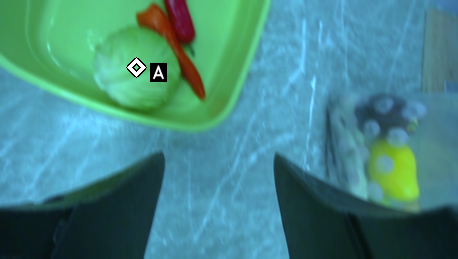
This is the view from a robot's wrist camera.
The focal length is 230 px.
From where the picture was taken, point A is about 25cm away.
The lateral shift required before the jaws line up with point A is 10cm left.
